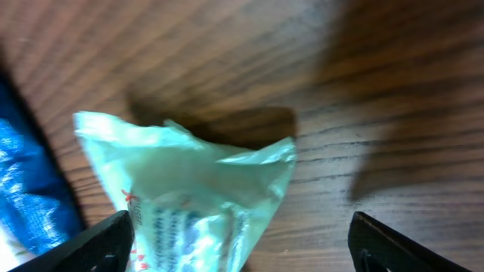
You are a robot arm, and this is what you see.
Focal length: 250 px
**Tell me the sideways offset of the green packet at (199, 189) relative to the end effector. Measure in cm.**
left by 1.5 centimeters

